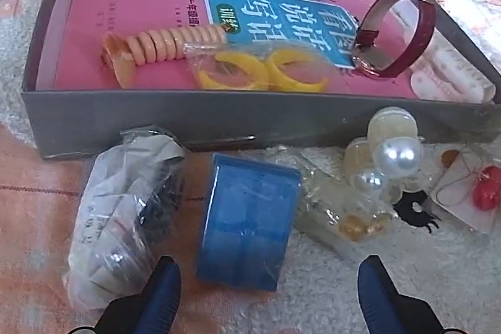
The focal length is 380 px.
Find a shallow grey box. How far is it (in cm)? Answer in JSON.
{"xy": [73, 123], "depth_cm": 13.5}
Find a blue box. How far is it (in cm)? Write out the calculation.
Location: (252, 196)
Edge pixels: (234, 287), (258, 161)
Size in pixels = √((258 - 234)² + (287 - 161)²) = 128 px
True size ≈ 4.4 cm
Depth = focal length · true size / size in pixels = 380 · 4.4 / 128 = 13.1 cm
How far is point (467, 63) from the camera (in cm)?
23.6
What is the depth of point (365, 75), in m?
0.249
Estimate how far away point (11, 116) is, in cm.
15.4
